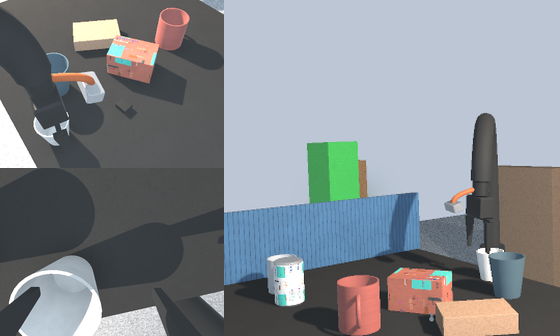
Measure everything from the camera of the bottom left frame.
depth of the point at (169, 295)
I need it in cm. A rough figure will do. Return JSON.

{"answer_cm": 23}

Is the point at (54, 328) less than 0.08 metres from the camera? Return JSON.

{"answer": false}

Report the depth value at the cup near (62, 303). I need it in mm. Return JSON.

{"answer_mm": 189}

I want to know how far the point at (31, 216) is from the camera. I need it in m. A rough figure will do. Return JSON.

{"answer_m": 0.19}

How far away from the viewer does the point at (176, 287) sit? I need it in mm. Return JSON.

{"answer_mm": 224}

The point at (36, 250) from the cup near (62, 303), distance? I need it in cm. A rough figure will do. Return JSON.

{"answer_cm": 8}

